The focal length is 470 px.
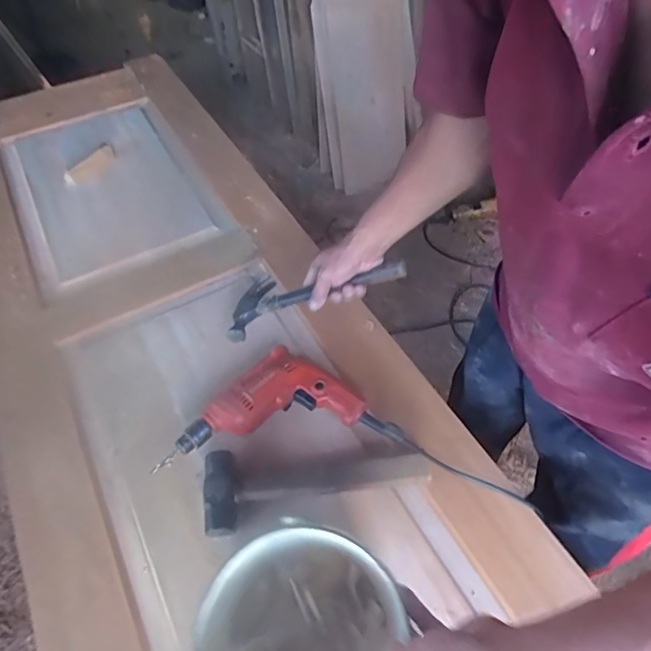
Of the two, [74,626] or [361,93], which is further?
[361,93]

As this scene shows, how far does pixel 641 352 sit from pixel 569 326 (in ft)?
0.20

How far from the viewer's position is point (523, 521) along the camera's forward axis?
0.64m

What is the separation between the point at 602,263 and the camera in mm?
292

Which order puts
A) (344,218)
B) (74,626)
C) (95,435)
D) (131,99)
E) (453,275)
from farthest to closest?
(344,218)
(453,275)
(131,99)
(95,435)
(74,626)

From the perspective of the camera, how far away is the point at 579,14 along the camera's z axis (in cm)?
19.3

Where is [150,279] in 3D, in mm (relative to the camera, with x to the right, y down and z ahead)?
(-338, -88, 912)

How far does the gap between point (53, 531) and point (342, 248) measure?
1.822 feet

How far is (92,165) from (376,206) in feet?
2.58

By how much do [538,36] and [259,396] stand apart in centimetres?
54.6

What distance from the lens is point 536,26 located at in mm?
242

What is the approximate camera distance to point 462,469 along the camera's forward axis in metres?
0.69

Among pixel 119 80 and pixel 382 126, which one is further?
pixel 382 126

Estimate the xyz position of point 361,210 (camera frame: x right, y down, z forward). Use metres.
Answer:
(0.141, -0.449, 1.839)

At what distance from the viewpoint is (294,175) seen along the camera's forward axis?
1.90 m

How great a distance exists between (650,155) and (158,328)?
2.584 feet

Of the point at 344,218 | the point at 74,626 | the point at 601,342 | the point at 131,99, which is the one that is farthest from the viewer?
the point at 344,218

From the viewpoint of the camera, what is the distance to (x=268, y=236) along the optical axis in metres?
0.95

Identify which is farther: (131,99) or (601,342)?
(131,99)

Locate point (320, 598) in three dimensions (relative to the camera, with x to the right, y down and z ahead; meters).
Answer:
(-0.005, 0.315, 0.544)

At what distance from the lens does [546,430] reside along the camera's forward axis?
2.112ft

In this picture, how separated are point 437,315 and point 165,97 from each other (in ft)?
3.35

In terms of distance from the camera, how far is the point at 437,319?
1535 millimetres
